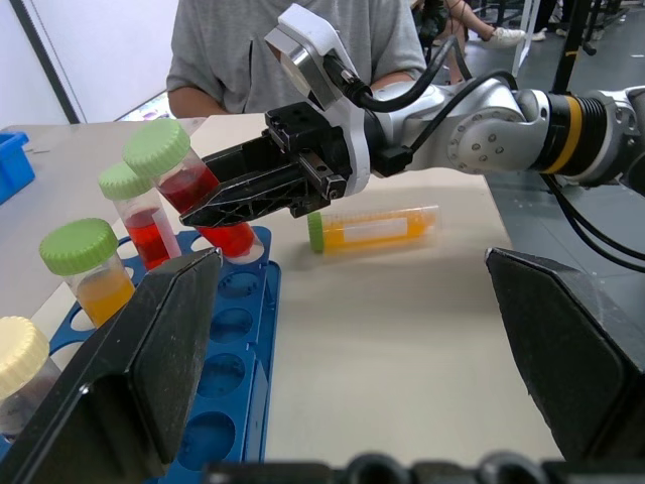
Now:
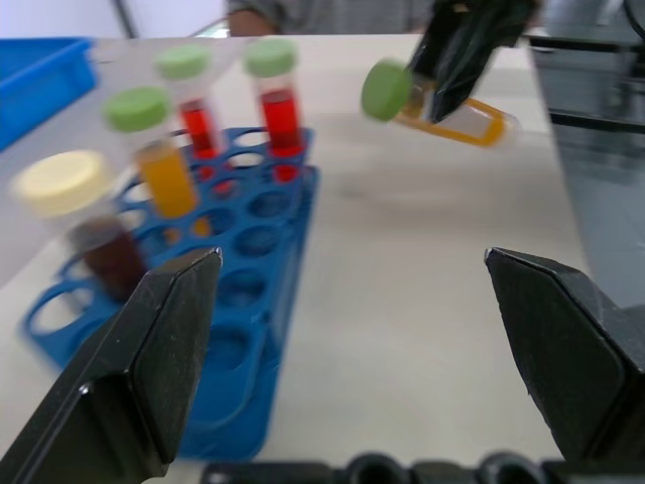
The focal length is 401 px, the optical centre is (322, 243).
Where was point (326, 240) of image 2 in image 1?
[290, 342]
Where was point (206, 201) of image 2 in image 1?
hidden
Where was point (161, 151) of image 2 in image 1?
[107, 286]
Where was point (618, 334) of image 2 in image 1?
on the gripper
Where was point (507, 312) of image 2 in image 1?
on the gripper
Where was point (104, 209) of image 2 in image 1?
[44, 374]
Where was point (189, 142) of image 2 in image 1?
[138, 253]
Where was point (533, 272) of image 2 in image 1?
on the gripper
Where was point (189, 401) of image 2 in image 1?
on the gripper
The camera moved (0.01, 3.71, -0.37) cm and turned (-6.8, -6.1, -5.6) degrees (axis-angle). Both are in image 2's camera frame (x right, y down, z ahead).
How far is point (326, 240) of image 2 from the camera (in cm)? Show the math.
In image 1: (290, 342)
Lens distortion: small
Corrected for the turn = (290, 342) rotated by (6.8, 6.1, 5.6) degrees = (326, 291)
Disparity in y = 291 − 240 = 51 px
Pixels from centre = 291 − 243 = 48 px
Depth = (focal length × move down − pixels from centre × move ahead) / disparity = (401 × 3.71 − 48 × (-0.37)) / 51 = (1487.71 − (-17.76)) / 51 = 1505.47 / 51 = 29.5 cm
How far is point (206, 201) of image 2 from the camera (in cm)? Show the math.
In image 1: hidden, so can't triangulate
Estimated depth ≈ 26.3 cm
